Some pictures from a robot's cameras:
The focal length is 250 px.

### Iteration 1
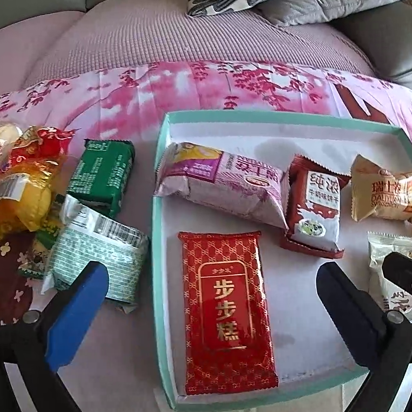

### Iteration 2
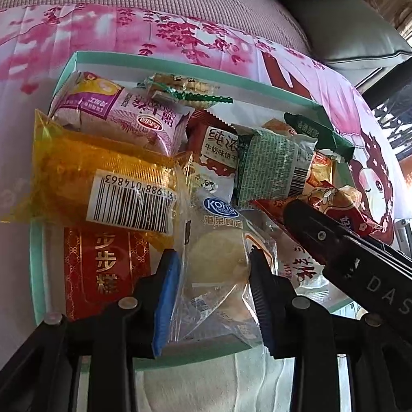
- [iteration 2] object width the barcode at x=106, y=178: 2.2cm
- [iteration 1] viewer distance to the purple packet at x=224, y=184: 16.1cm
